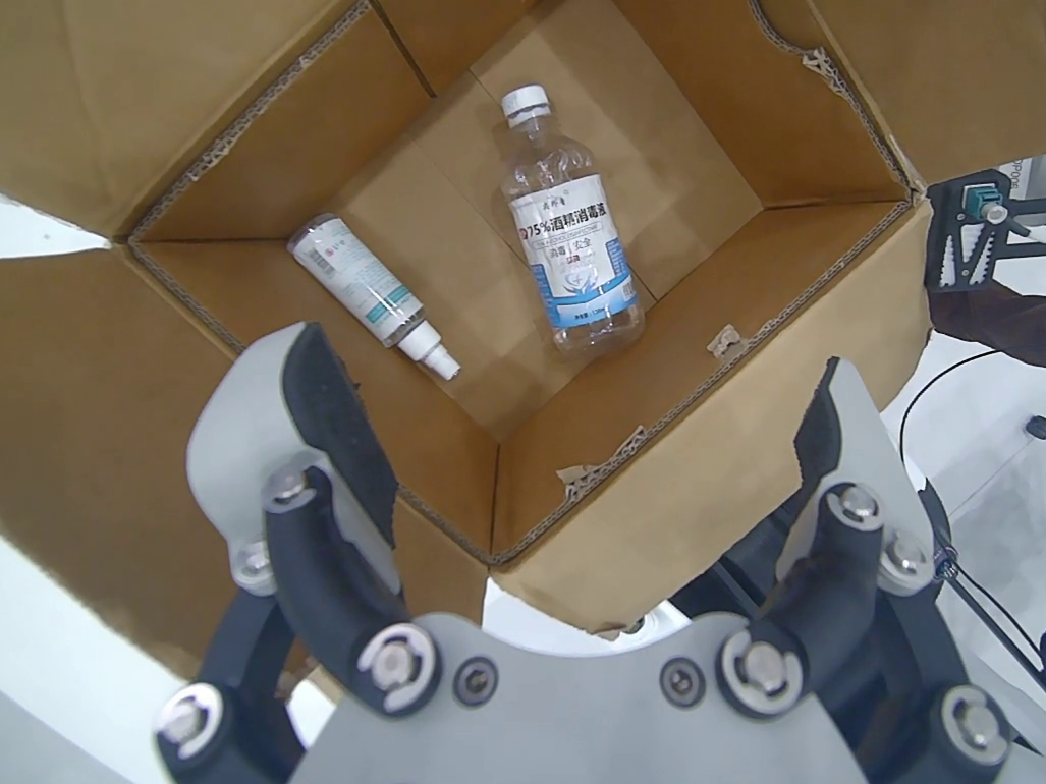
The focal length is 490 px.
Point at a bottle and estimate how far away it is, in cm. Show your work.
Location: (559, 205)
Edges: (519, 87), (607, 350)
Span in the image = √((607 − 519)² + (350 − 87)²) = 277 px
Physical span ≈ 18.0 cm
Distance = focal length × physical span / span in the image = 490 × 18.0 / 277 = 31.8 cm
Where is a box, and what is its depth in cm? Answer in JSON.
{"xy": [229, 21], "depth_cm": 17.3}
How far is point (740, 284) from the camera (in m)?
0.309
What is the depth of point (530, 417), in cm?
39.0
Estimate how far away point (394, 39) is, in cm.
23.3
